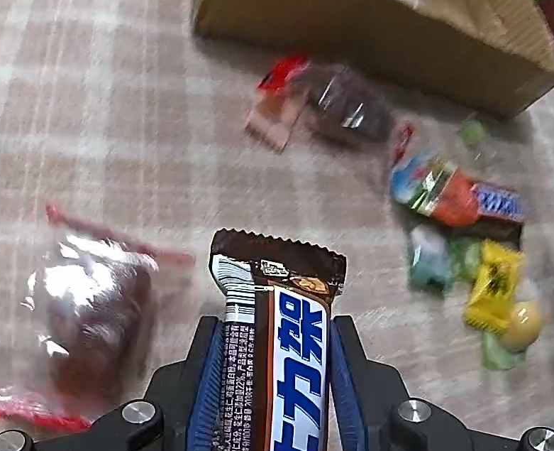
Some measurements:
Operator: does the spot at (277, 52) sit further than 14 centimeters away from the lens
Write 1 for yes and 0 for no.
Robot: 1
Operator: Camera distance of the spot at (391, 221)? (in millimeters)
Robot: Roughly 212 millimeters.
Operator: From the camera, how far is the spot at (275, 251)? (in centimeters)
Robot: Around 12.5 centimeters.
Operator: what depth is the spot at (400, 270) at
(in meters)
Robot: The depth is 0.202 meters.
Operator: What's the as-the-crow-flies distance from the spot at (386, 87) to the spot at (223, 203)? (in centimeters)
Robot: They're about 13.6 centimeters apart.
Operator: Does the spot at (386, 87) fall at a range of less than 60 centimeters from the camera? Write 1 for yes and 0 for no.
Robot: 1
